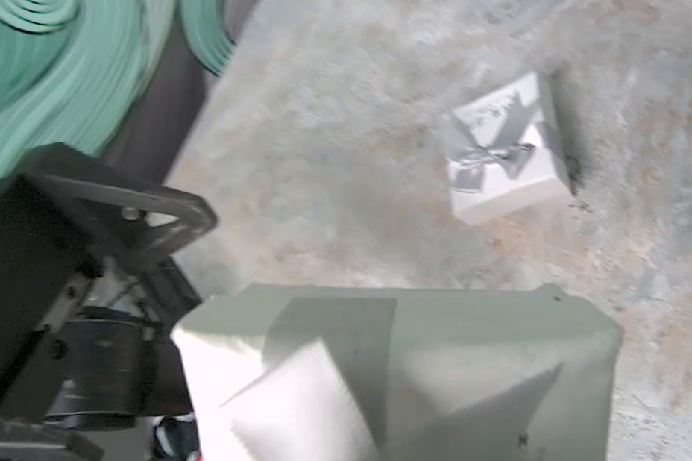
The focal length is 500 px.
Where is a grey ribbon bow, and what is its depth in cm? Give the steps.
Position in the image: (508, 151)
Edge pixels: (446, 158), (525, 135)
Apparent span = √((525 - 446)² + (158 - 135)²) = 82 px
True span ≈ 5.4 cm
Depth = focal length · true span / apparent span = 500 · 5.4 / 82 = 32.9 cm
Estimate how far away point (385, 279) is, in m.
0.400
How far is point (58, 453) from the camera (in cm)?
16.8
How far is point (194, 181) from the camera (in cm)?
59.5
